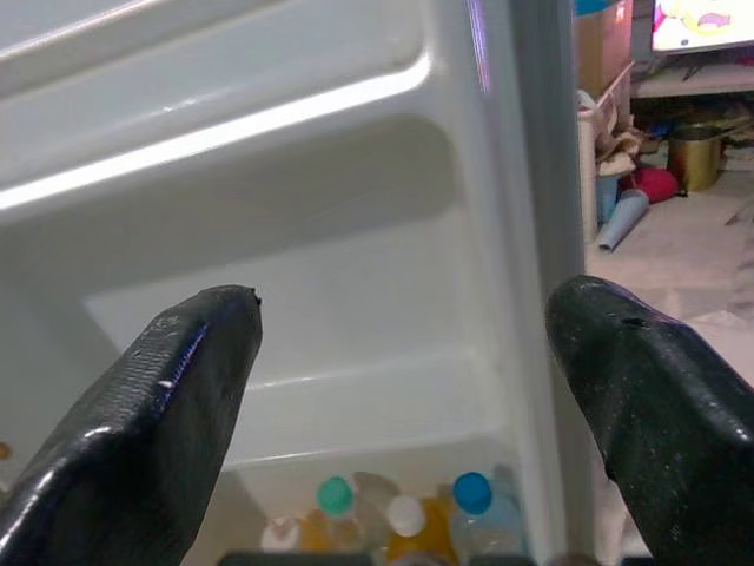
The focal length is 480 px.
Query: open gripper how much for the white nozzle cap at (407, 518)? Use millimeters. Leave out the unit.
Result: 35
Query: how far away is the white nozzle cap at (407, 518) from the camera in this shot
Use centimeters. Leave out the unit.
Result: 42.6
